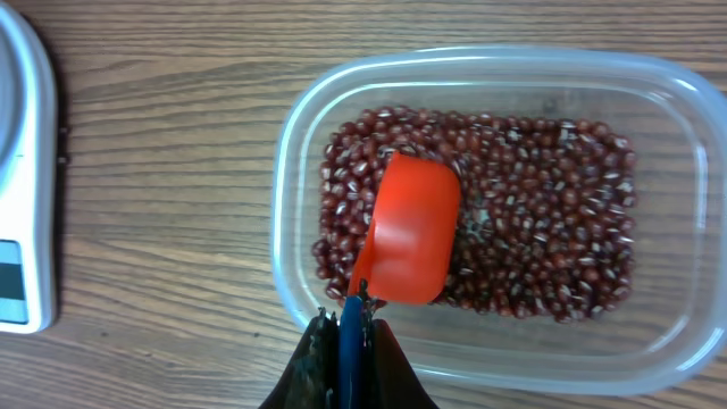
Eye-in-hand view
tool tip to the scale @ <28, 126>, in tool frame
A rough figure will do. 20 cm left / 2 cm up / 15 cm forward.
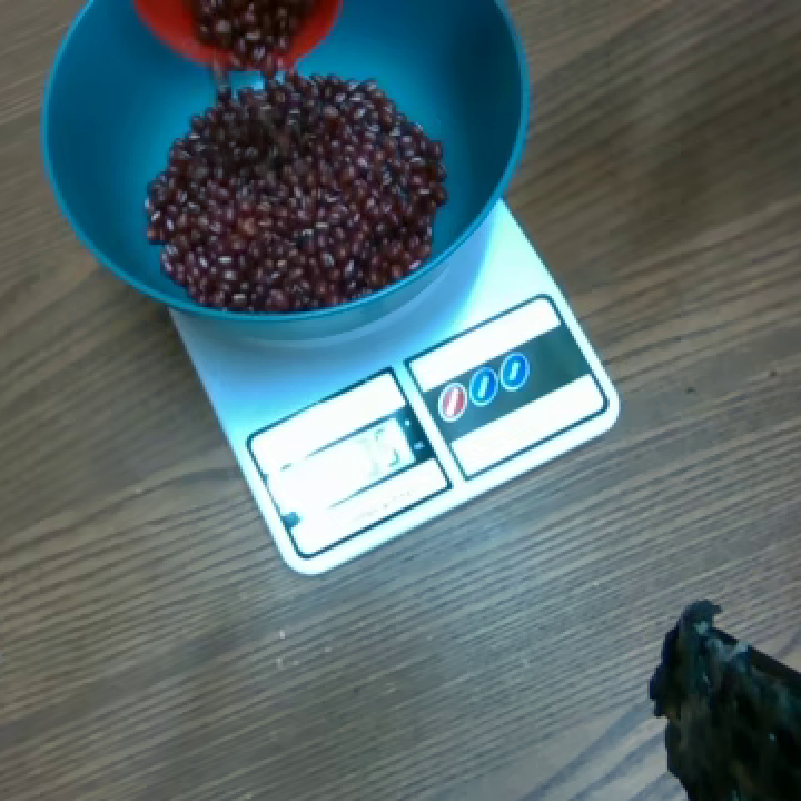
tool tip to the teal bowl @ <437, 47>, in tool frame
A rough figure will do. 4 cm right / 7 cm up / 25 cm forward.
